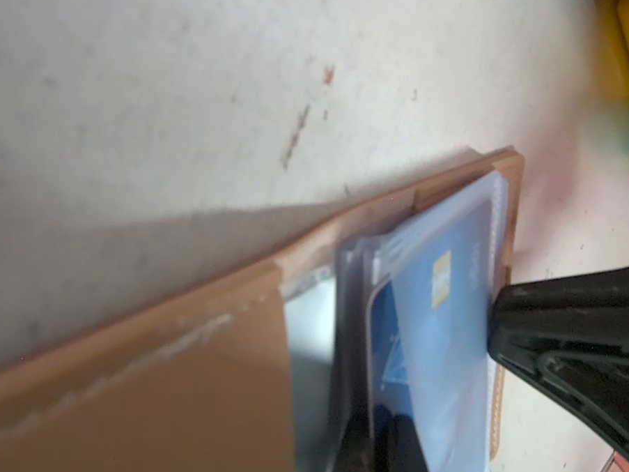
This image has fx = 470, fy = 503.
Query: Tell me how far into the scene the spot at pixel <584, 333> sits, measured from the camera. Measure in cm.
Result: 11.3 cm
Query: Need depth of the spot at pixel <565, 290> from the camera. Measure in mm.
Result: 120 mm
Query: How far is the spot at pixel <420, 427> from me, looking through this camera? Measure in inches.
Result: 4.2 in
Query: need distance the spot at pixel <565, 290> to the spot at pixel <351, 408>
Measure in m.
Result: 0.068 m
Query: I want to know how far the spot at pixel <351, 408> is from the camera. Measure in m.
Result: 0.094 m
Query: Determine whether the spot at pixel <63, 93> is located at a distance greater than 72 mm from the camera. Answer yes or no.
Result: No
